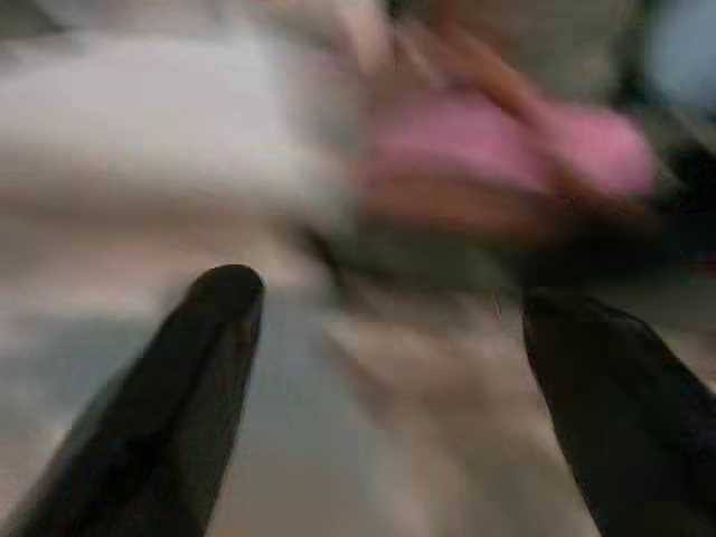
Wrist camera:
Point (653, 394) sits 6.2 cm from the camera.
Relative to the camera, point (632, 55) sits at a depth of 84.6 cm.
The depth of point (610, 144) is 84.1 cm.
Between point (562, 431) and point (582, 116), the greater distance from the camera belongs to point (582, 116).
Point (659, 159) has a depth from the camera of 85.5 cm.
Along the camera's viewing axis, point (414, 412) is 92.1 cm out.
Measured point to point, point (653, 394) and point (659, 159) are 98.2 cm apart.
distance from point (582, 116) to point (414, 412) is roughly 66.3 cm
